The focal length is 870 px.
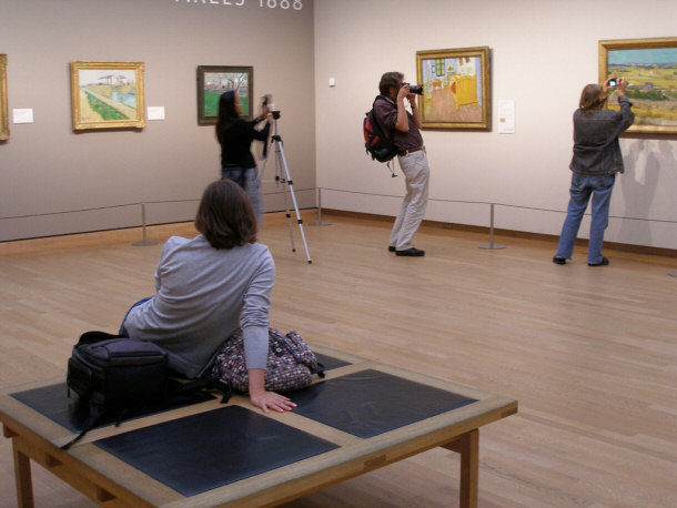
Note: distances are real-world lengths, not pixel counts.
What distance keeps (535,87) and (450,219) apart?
2.29 metres

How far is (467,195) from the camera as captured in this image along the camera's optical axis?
39.4 ft

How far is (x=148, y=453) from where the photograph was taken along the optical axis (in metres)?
3.07

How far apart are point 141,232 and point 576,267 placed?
6.00 m

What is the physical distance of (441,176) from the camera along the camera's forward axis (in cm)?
1233

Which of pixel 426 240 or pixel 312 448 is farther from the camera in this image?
pixel 426 240

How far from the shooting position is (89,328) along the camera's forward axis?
7000 millimetres

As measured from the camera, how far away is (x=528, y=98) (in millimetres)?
11078

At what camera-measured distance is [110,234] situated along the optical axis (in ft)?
38.6

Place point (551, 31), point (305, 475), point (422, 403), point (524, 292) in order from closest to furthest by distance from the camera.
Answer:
point (305, 475), point (422, 403), point (524, 292), point (551, 31)

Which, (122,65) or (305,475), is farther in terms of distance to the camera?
(122,65)

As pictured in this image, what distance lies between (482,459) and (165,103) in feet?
29.6

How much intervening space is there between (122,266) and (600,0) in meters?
6.34

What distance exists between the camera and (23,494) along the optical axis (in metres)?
3.78

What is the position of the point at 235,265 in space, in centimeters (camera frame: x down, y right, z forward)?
(5, -43, 367)

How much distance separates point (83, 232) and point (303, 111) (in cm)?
412

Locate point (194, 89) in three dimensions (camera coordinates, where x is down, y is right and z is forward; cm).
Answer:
(-237, -207, 1248)

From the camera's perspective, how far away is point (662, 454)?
14.3 ft

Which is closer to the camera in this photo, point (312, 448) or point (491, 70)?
point (312, 448)

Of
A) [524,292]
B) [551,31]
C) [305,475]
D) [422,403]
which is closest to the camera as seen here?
[305,475]

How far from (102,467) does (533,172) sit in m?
9.01

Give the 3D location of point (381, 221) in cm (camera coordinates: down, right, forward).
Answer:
(-50, 65, 1320)

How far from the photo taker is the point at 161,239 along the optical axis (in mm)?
11953
